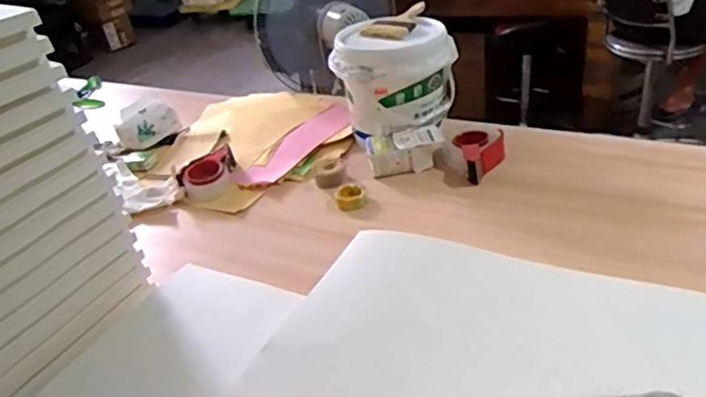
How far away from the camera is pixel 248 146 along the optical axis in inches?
55.35

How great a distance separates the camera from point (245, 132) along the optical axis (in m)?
1.458

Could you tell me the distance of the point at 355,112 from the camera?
136.3 centimetres

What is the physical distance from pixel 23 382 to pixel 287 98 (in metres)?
0.992

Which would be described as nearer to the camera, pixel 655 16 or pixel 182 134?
pixel 182 134

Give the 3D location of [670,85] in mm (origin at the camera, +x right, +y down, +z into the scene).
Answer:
(1235, -442, 2373)

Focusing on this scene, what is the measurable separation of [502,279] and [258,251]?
70.4 cm

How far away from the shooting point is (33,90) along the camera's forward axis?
725mm

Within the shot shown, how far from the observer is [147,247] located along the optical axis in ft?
3.870

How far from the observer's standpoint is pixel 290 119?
148.9cm

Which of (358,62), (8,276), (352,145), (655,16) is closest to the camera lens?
(8,276)

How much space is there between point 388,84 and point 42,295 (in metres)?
0.774

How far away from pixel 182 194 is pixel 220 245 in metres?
0.191

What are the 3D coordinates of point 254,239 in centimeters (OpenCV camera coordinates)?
(-18.9, 7.9, 117.3)

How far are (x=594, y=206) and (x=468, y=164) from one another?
25.0 cm

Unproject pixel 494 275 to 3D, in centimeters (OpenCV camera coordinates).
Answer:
(12.0, 6.5, 51.5)

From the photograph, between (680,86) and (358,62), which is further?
(680,86)

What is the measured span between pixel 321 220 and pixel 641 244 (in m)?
0.581

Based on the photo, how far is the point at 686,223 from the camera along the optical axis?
107.1 cm

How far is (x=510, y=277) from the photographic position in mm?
512

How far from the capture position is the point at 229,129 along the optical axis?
4.805 ft

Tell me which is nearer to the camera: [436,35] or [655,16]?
[436,35]

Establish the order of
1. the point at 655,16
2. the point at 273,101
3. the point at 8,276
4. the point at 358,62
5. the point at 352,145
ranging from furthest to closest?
1. the point at 655,16
2. the point at 273,101
3. the point at 352,145
4. the point at 358,62
5. the point at 8,276
